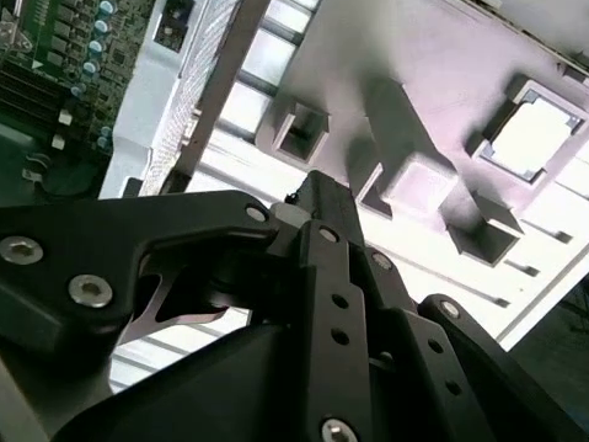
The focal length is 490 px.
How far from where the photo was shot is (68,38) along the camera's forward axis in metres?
0.32

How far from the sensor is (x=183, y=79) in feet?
0.63

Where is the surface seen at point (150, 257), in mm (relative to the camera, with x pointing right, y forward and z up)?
(-27, 93, -7)

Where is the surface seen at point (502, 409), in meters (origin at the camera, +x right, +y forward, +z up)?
(0.043, 0.100, -0.039)

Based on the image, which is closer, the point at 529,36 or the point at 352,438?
the point at 352,438

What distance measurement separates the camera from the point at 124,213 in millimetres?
95

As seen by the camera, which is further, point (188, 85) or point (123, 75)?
point (123, 75)

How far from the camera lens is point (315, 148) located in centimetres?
32.7

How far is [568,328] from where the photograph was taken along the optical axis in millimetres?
1534

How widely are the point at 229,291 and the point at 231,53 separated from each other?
248mm

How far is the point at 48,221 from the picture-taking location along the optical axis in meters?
0.08

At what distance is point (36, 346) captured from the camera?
71 millimetres

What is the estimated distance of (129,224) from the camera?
0.305 feet

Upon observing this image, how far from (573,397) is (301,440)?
6.556 feet

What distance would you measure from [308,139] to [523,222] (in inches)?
7.73

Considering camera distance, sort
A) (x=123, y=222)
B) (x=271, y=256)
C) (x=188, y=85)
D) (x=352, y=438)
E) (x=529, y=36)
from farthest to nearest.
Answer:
(x=529, y=36) > (x=188, y=85) > (x=271, y=256) > (x=123, y=222) > (x=352, y=438)

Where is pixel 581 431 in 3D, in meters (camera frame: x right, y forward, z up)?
(0.056, 0.094, -0.041)

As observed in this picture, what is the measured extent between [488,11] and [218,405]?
1.000ft

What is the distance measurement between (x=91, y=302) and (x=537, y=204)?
0.39 m

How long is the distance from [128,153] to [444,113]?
23.3 centimetres

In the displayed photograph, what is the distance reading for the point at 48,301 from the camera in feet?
0.23

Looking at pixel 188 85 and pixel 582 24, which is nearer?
pixel 188 85

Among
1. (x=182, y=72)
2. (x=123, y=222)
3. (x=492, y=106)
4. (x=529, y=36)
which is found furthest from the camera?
(x=492, y=106)
